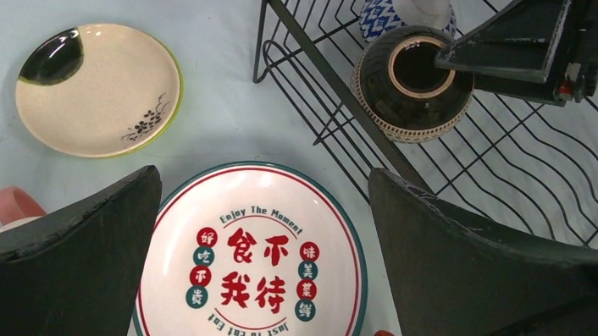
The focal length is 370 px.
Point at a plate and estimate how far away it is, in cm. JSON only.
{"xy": [98, 88], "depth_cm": 37.5}
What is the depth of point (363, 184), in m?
0.389
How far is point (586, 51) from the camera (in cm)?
23.4
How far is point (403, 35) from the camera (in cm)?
30.9
